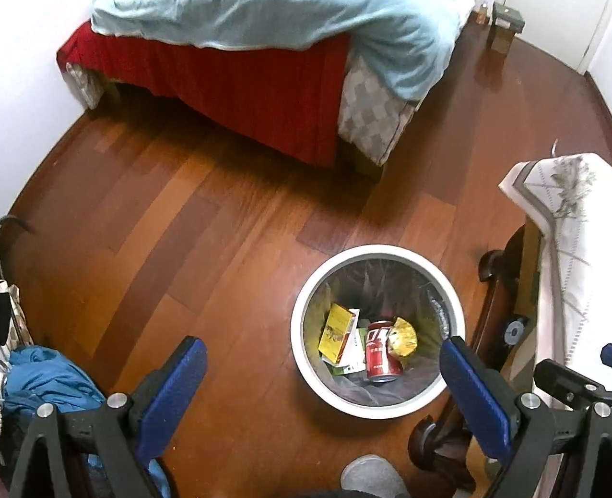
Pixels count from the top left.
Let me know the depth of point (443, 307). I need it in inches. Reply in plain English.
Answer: The camera is 16.0in from point (443, 307).
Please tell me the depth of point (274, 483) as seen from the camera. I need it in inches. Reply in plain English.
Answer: 20.0in from the camera.
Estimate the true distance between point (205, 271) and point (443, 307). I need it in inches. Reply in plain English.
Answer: About 22.7in, straight-line.
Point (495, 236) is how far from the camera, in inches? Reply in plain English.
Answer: Depth: 28.4in.
